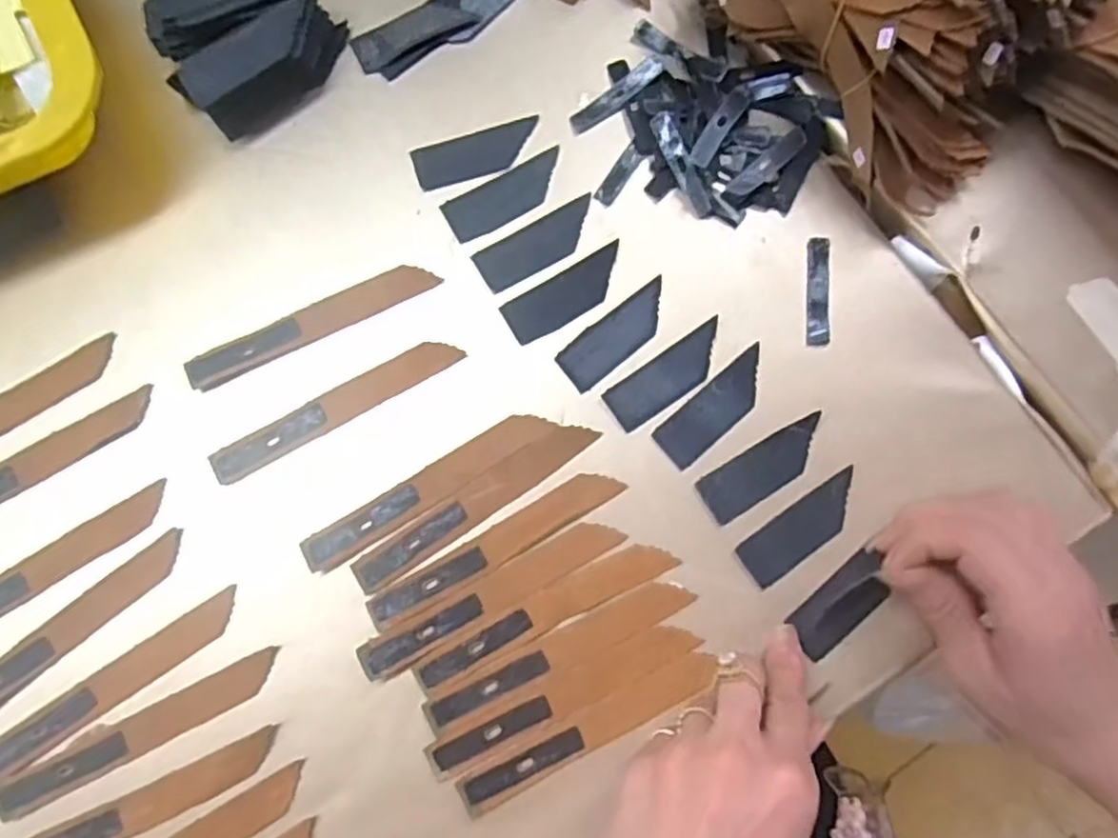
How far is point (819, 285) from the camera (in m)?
0.35
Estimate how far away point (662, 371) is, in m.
0.34
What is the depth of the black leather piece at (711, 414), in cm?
33.9
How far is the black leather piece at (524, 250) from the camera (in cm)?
35.4
